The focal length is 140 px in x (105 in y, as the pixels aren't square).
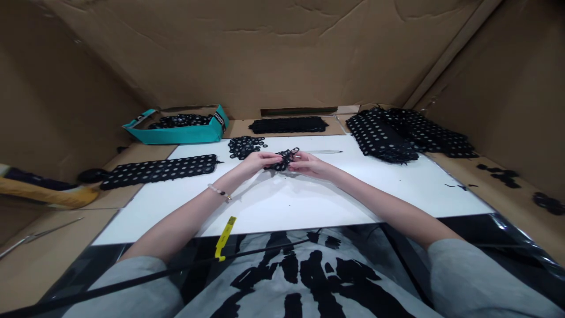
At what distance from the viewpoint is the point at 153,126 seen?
553 mm

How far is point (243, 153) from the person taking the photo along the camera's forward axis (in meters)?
0.468

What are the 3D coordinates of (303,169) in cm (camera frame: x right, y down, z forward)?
(4.4, 4.5, 38.4)

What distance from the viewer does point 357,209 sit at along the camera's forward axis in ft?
1.066

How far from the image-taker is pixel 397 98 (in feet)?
2.080

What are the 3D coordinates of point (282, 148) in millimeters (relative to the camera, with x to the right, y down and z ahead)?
(-20, -43, 510)

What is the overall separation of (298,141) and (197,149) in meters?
0.368

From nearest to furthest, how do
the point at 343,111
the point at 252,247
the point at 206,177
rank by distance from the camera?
1. the point at 252,247
2. the point at 206,177
3. the point at 343,111

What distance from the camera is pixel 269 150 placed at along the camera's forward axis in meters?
0.503

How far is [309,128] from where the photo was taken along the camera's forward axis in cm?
57.5

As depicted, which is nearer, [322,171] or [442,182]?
[322,171]

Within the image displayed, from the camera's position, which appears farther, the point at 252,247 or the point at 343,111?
the point at 343,111

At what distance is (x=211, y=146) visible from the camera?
1.729ft

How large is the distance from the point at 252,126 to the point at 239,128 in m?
0.066

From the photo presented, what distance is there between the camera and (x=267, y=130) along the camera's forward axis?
22.60 inches

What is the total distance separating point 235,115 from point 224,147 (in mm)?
241

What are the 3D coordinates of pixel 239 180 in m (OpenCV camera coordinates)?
(-0.107, 0.070, 0.318)

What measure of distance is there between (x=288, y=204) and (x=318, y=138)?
0.347 meters

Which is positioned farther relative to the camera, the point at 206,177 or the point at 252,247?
the point at 206,177

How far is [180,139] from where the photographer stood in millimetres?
505

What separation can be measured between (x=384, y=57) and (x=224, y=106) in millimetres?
641

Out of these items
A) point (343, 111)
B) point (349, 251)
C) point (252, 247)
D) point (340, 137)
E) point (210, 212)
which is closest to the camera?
point (210, 212)

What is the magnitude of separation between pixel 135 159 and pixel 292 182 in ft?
1.699
